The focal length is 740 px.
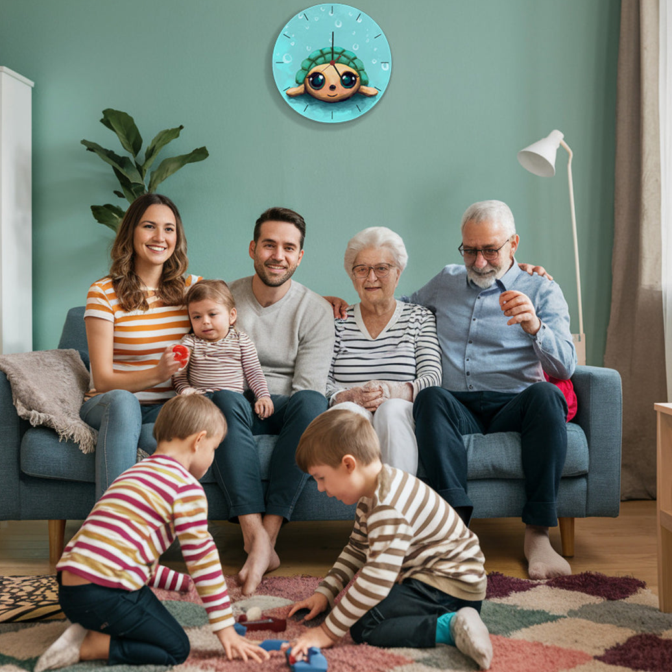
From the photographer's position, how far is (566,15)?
3.25m

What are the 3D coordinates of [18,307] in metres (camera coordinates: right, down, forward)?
(-1.35, -0.12, 3.13)

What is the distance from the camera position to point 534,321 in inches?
86.5

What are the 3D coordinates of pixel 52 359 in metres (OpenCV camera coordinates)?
(-0.92, 0.07, 2.38)

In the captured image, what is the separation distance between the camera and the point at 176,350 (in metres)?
2.16

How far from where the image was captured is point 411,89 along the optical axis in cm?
327

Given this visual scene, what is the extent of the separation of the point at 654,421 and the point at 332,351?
1.49 m

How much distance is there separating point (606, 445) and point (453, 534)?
0.86 meters

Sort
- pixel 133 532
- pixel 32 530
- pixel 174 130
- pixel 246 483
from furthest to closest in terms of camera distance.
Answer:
1. pixel 174 130
2. pixel 32 530
3. pixel 246 483
4. pixel 133 532

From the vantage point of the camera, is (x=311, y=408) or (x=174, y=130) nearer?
(x=311, y=408)

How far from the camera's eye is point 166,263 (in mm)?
2401

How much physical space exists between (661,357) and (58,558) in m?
2.40

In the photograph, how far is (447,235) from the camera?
329cm

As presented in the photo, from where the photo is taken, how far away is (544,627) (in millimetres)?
1631

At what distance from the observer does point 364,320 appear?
2.49m

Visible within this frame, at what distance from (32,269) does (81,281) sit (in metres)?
0.22

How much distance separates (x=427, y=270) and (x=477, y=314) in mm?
886

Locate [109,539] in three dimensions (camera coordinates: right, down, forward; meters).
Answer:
(-0.42, 0.38, 1.37)

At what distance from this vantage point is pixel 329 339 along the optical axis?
244 centimetres

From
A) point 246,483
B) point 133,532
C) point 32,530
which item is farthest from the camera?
point 32,530

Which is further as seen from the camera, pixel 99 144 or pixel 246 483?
pixel 99 144

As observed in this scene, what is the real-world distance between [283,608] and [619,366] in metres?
2.02

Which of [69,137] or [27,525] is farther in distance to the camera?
[69,137]
